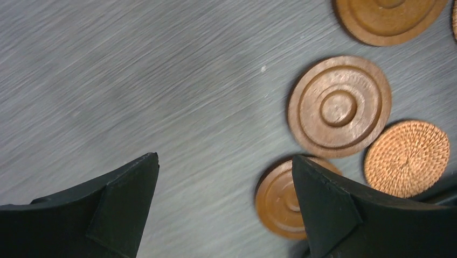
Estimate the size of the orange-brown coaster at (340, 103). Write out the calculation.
Physical size ≈ 11.0 cm
Opposite edges: (288, 106), (390, 106)
Size in the image = 390 - 288 = 102 px
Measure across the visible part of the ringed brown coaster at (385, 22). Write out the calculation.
Physical size ≈ 8.9 cm
Opposite edges: (343, 23), (432, 23)
Size in the image = 432 - 343 = 89 px
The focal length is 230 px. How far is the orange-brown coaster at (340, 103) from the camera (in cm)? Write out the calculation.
Depth = focal length * physical size / size in the image = 230 * 11.0 / 102 = 24.8 cm
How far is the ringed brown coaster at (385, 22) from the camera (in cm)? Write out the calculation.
Depth = focal length * physical size / size in the image = 230 * 8.9 / 89 = 23.0 cm
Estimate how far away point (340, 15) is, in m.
0.218
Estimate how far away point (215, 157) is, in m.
0.264
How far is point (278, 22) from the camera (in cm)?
22.7
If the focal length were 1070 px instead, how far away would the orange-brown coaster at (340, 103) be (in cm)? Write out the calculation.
Depth = focal length * physical size / size in the image = 1070 * 11.0 / 102 = 115.4 cm
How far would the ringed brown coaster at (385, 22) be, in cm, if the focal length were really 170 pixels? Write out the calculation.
Depth = focal length * physical size / size in the image = 170 * 8.9 / 89 = 17.0 cm
